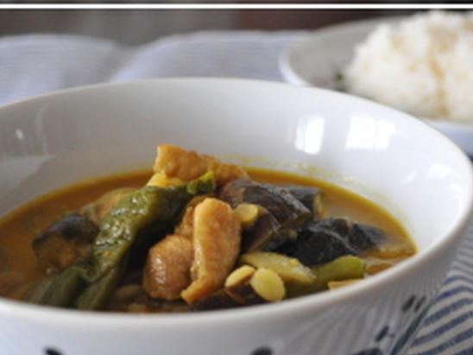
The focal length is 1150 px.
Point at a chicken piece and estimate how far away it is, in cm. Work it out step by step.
Location: (212, 247)
Endpoints: (192, 302), (222, 201)
Span in pixels = sqrt((222 - 192)^2 + (302 - 201)^2) = 105 px
True span ≈ 2.7 cm
Depth = focal length * true span / span in pixels = 1150 * 2.7 / 105 = 29.6 cm
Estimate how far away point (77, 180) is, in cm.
36.5
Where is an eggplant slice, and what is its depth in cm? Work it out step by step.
Location: (331, 241)
Endpoints: (277, 250), (383, 232)
Span in pixels = sqrt((383 - 277)^2 + (250 - 232)^2) = 108 px
True span ≈ 3.0 cm
Depth = focal length * true span / span in pixels = 1150 * 3.0 / 108 = 31.9 cm
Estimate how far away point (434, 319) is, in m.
0.346
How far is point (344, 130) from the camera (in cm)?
35.6
